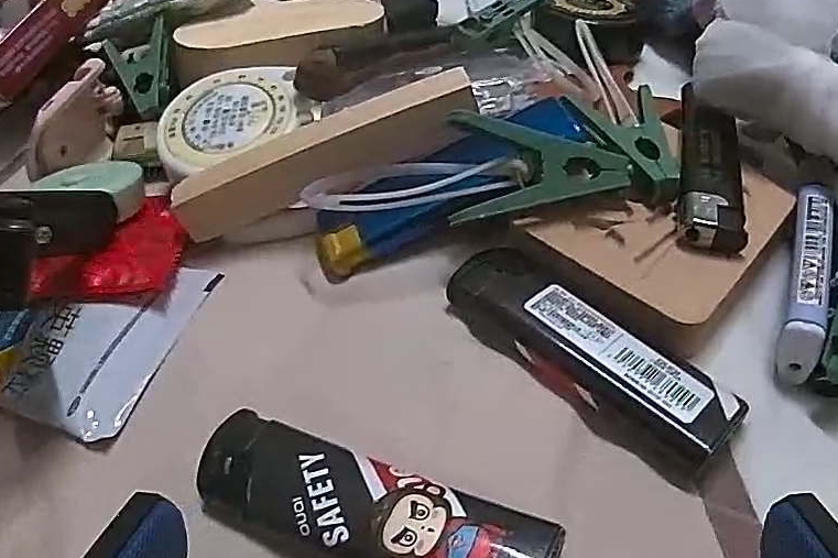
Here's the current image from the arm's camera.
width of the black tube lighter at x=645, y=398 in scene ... 22 millimeters
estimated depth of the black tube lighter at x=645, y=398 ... 149 millimeters
